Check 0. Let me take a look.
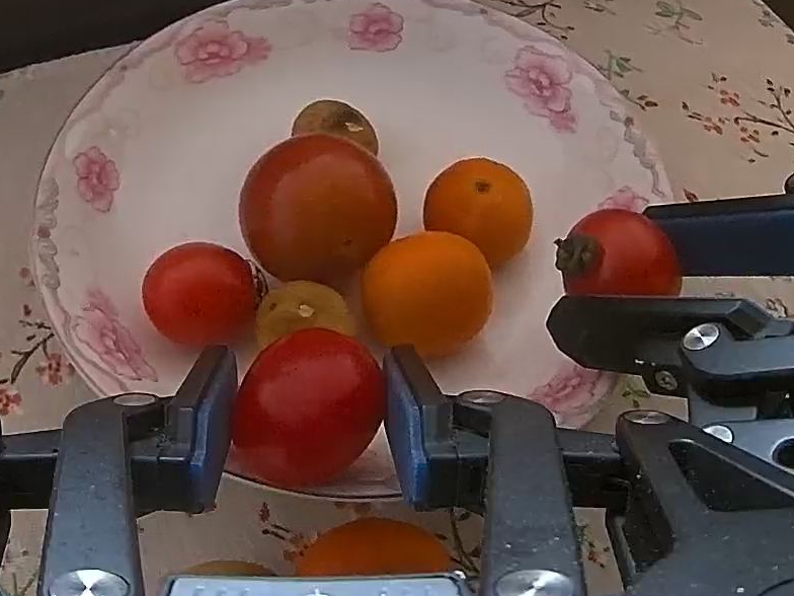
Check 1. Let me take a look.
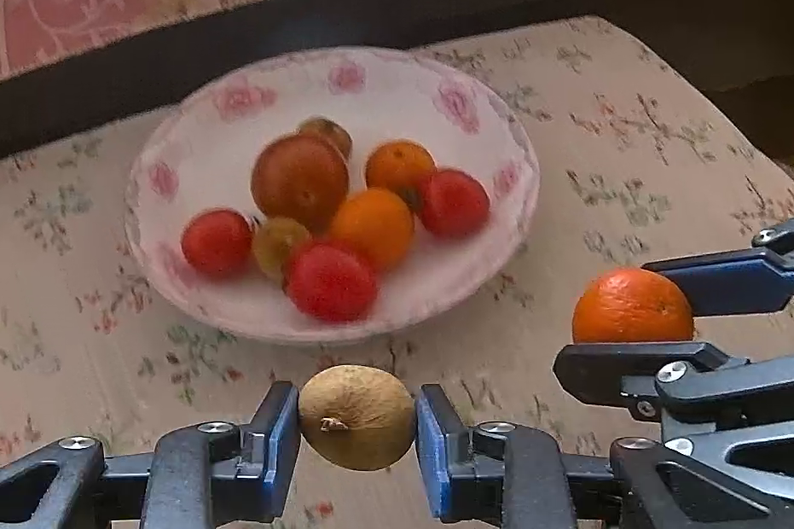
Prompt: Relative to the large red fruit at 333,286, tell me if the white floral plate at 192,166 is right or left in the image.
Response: Left

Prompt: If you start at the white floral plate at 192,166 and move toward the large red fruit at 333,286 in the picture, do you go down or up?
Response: Down

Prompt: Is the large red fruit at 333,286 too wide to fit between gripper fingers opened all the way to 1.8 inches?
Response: No

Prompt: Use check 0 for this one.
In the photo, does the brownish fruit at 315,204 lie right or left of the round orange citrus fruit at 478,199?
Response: Left

